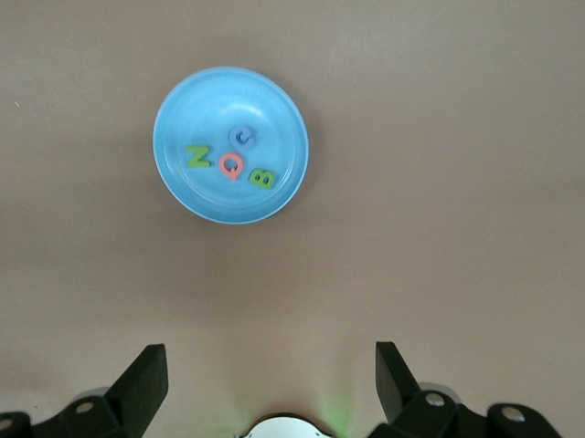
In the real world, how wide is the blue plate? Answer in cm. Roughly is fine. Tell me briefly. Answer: Roughly 20 centimetres.
